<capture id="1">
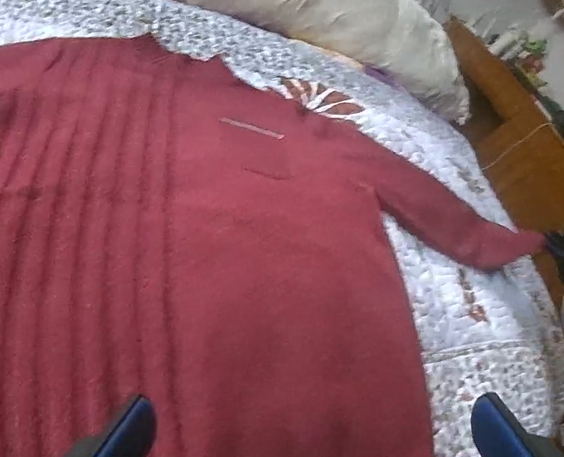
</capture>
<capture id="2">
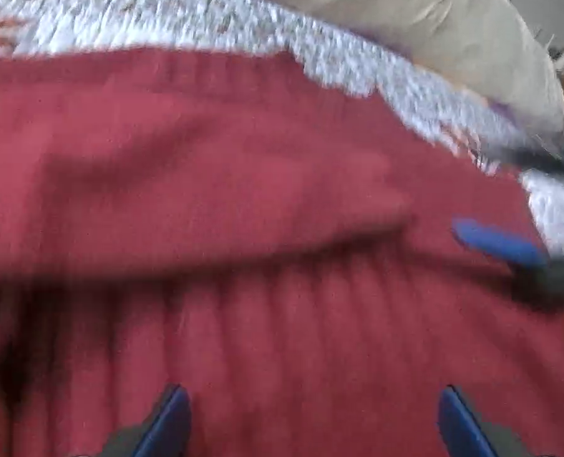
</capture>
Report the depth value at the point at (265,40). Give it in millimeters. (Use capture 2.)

391

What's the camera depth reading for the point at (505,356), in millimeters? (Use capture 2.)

218

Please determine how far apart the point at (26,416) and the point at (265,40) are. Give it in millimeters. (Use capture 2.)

404

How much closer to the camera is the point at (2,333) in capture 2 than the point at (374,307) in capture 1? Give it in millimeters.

266

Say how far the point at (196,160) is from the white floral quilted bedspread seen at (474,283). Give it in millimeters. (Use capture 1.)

435

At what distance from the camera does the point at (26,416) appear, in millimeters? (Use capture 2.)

92

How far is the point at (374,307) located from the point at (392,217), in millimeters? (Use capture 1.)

172

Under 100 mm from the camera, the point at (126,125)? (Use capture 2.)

No

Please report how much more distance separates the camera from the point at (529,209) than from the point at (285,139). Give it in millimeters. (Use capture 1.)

1090

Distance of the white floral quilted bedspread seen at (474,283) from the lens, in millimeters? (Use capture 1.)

531

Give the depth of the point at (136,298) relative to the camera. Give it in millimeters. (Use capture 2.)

140

